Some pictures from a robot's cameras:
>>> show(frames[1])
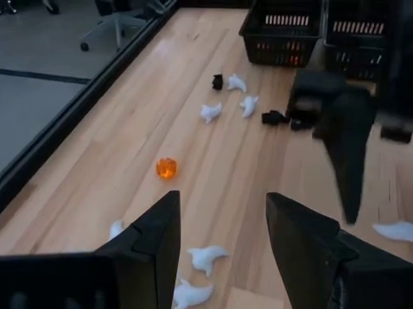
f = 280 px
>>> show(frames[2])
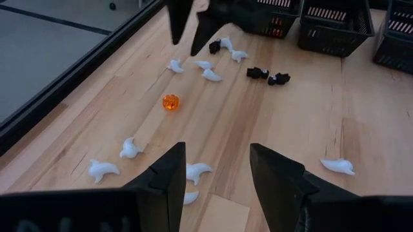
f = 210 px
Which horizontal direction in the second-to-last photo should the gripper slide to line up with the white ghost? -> Right
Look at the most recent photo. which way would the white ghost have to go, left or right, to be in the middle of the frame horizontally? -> Left
